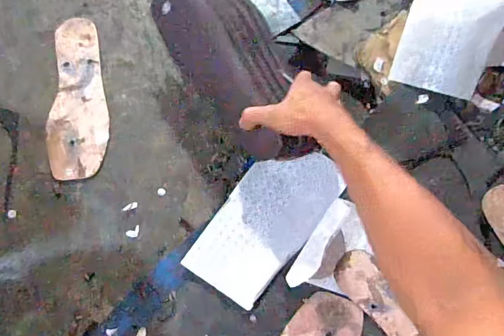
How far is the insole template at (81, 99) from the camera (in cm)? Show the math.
Opposite edges: (78, 17), (77, 181)
Real span ≈ 25.0 cm
Apparent span = √((78 - 77)² + (181 - 17)²) = 164 px
Focal length ≈ 400 px
Depth = focal length · real span / apparent span = 400 · 25.0 / 164 = 61.0 cm
